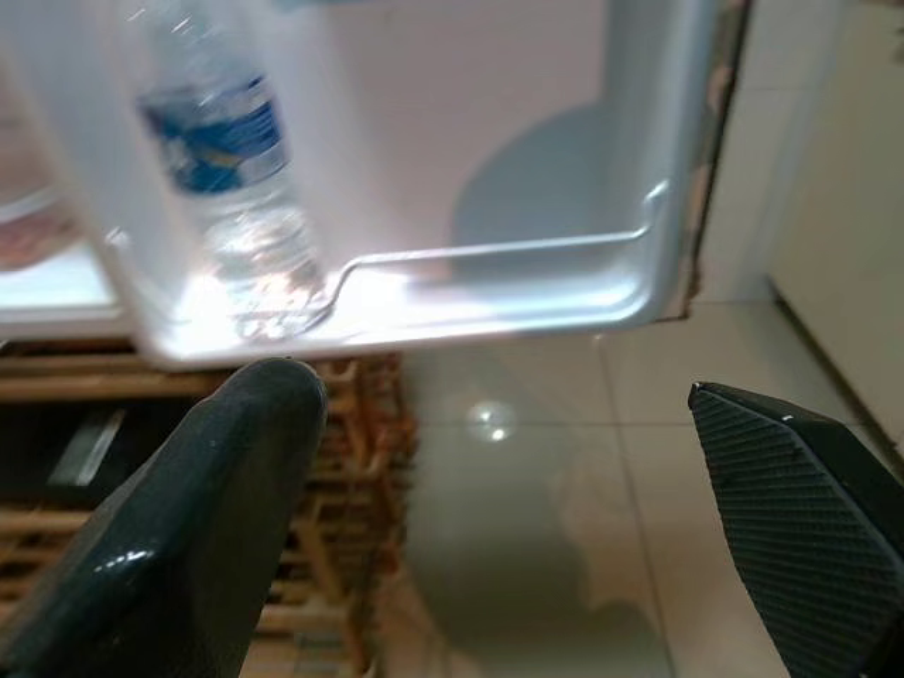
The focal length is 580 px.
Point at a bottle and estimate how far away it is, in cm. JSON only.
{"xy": [202, 91], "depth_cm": 24.5}
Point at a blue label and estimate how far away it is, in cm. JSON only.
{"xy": [221, 141], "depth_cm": 26.0}
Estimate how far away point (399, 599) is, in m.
0.876
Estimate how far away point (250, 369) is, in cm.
8.6
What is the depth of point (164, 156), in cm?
26.1
